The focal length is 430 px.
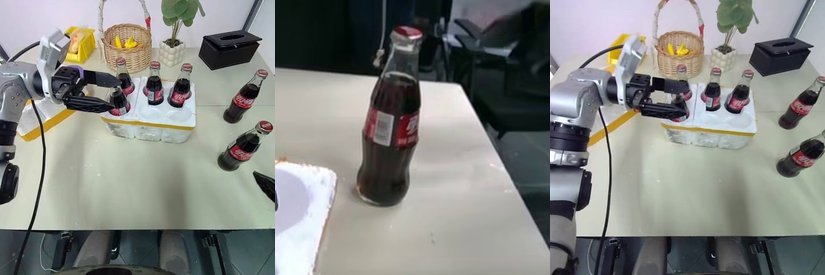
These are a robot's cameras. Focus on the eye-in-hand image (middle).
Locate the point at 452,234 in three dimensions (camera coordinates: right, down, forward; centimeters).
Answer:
(3.9, 9.7, 42.3)

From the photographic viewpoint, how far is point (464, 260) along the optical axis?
0.394m

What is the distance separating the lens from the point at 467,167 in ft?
1.779

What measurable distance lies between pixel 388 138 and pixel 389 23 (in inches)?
17.49

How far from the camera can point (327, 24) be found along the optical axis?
781mm

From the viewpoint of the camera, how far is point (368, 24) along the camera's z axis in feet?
2.541

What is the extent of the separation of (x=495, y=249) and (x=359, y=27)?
506mm

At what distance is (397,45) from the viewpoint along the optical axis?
0.381 metres

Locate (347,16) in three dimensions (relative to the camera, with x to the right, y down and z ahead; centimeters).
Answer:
(-11.9, -21.9, 78.4)

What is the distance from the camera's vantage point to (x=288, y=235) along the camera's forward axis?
24.9 cm

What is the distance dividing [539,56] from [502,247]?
19.1 centimetres

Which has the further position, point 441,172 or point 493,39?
point 441,172

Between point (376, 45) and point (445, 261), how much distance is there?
0.500 m

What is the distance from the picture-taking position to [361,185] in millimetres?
439

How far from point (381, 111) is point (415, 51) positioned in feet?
0.206

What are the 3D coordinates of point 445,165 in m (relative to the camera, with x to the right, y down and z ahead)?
(0.041, 0.036, 0.537)

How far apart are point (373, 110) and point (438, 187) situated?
5.36 inches

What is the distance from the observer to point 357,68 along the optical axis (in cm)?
81.7

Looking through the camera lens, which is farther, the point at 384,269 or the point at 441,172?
the point at 441,172

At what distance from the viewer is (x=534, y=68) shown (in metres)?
0.338
